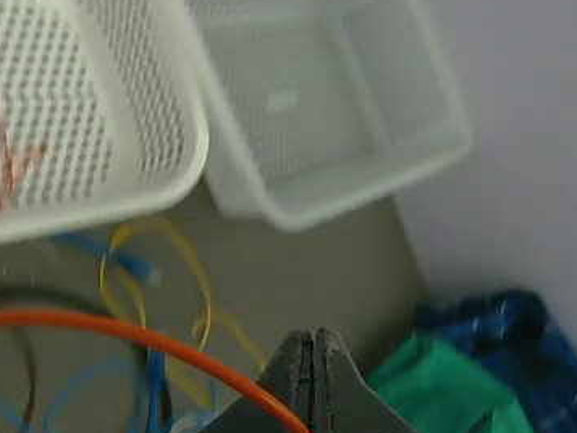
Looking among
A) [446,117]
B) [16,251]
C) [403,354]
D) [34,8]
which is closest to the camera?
[16,251]

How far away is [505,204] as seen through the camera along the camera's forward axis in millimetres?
729

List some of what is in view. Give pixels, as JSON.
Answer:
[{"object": "orange-red cable", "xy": [76, 325]}]

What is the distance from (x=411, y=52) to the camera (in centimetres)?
74.8

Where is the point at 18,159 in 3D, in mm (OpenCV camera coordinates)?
(-207, -43, 495)

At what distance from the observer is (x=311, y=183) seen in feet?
2.196

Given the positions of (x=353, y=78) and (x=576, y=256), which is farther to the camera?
(x=353, y=78)

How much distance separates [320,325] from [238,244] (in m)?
0.124

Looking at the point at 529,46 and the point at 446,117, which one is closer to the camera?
the point at 529,46

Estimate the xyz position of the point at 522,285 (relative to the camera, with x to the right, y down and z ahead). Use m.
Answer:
(0.277, 0.081, 0.733)

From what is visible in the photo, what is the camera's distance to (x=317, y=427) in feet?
0.284

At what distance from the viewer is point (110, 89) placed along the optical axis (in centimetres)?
56.0

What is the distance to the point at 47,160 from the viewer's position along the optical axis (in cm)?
50.9

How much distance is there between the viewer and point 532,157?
2.282ft

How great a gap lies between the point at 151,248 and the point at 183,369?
108mm

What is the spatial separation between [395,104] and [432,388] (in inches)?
13.69

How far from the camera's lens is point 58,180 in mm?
510

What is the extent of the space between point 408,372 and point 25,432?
13.73 inches
